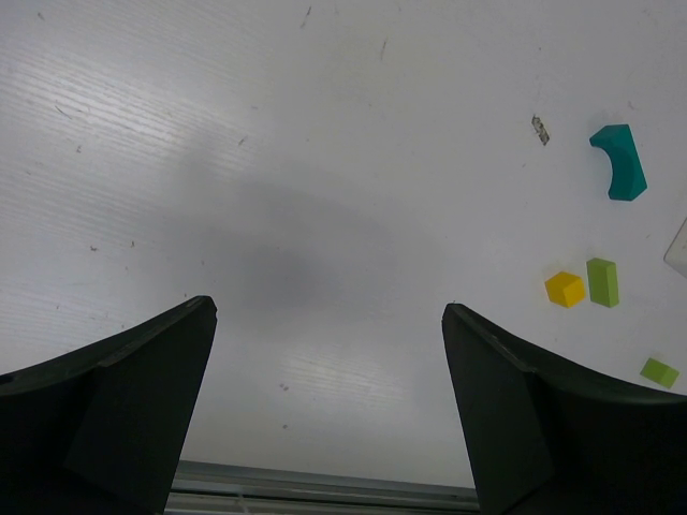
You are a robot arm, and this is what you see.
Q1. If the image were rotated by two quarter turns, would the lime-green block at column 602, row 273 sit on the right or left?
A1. Left

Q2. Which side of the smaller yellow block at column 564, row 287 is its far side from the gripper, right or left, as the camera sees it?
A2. Right

